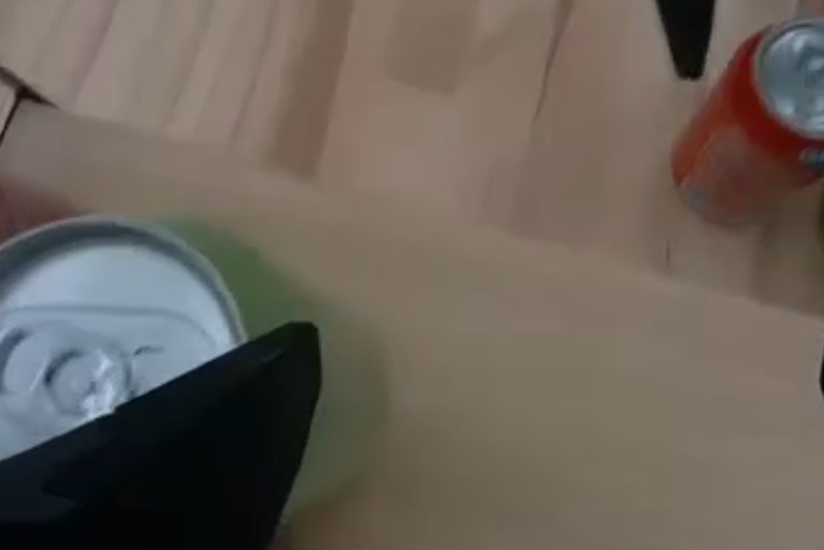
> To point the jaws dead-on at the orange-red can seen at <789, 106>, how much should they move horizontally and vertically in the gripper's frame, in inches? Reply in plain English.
To point right at the orange-red can seen at <789, 106>, I need to shift 3.8 inches right and 0.2 inches up.
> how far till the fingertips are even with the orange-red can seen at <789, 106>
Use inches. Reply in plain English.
The along-axis distance from the fingertips to the orange-red can seen at <789, 106> works out to 7.3 inches.
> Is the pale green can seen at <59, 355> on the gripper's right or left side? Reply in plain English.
With the gripper as reference, the pale green can seen at <59, 355> sits to the left.
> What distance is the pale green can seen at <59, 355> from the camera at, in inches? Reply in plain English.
From the lens, the pale green can seen at <59, 355> is about 4.5 inches away.
